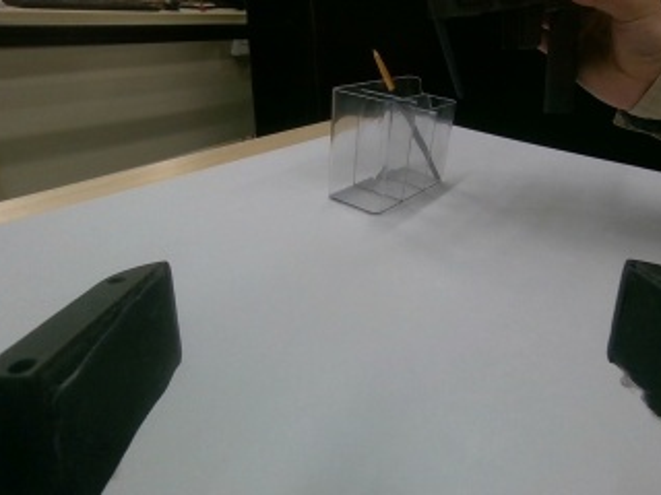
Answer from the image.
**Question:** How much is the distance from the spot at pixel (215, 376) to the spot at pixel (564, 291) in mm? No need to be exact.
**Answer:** Approximately 237 millimeters.

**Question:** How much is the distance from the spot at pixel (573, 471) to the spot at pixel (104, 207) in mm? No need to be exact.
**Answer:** Approximately 372 millimeters.

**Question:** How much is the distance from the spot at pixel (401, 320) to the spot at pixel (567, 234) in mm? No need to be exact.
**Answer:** Approximately 209 millimeters.

